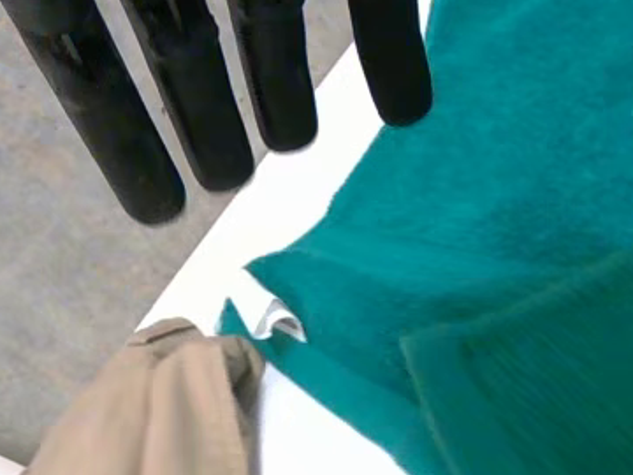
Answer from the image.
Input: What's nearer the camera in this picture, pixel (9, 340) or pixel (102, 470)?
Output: pixel (102, 470)
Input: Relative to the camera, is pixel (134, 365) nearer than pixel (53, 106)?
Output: yes
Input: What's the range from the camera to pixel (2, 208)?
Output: about 640 mm
